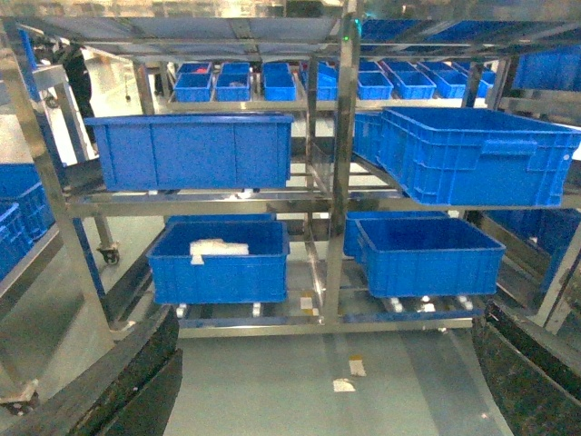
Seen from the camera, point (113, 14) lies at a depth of 67.9 centimeters.
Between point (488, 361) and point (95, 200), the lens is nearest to point (488, 361).
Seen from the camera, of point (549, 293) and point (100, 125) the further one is point (549, 293).
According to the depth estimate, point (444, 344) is 136.2 centimeters from the camera.
